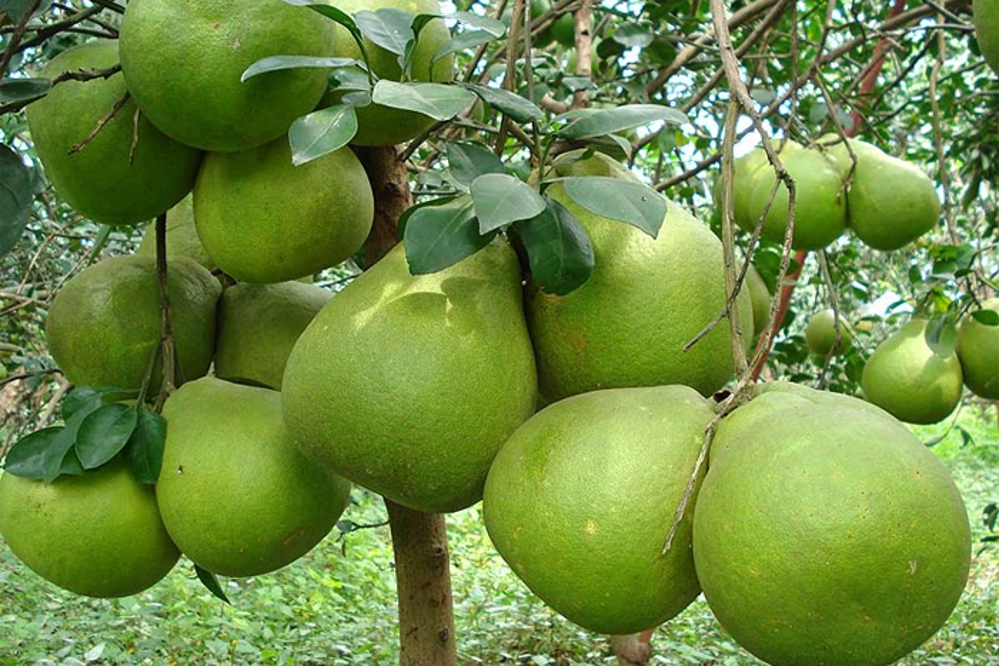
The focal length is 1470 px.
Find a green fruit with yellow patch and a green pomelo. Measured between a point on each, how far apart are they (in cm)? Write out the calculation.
Green fruit with yellow patch: at (600, 504), depth ≈ 88.8 cm
Green pomelo: at (416, 378), depth ≈ 94.8 cm
Difference across the image ≈ 13.7 cm
Depth difference = 94.8 - 88.8 = 6.0 cm
Distance = √(difference across the image² + depth difference²) = √(13.7² + 6.0²) = 15.0 cm
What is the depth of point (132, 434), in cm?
110.0
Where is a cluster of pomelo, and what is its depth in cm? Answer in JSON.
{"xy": [837, 196], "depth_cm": 177.7}
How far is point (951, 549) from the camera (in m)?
0.822
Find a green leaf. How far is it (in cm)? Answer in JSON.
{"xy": [620, 120], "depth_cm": 102.0}
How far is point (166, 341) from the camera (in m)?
1.178
